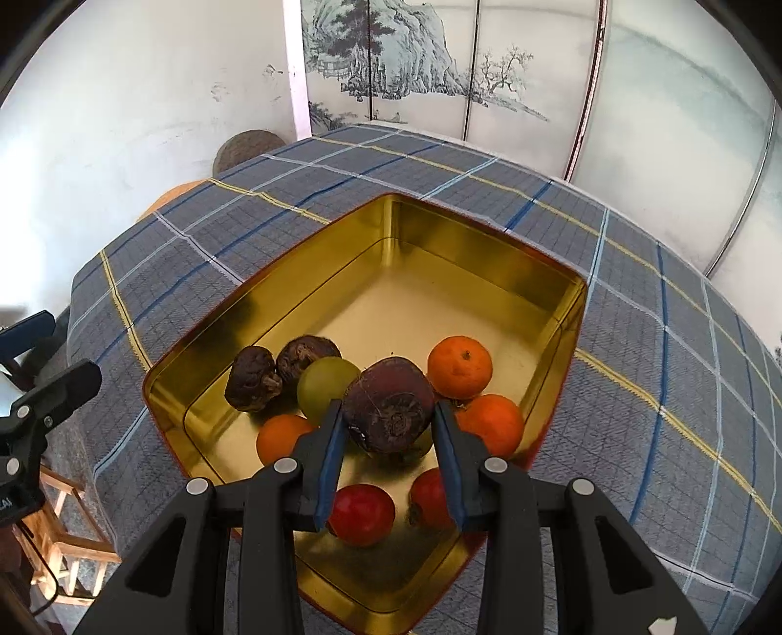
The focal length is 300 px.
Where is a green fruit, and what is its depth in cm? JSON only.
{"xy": [323, 386], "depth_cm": 13.7}
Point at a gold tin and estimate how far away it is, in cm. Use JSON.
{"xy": [468, 234], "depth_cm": 21.6}
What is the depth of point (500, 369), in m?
0.186
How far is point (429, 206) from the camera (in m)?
0.221
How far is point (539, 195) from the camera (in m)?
0.351
